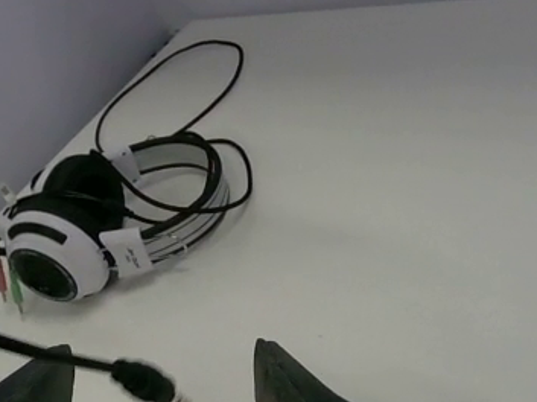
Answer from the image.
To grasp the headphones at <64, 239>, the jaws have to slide left.
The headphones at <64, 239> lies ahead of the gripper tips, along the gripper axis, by 26 centimeters.
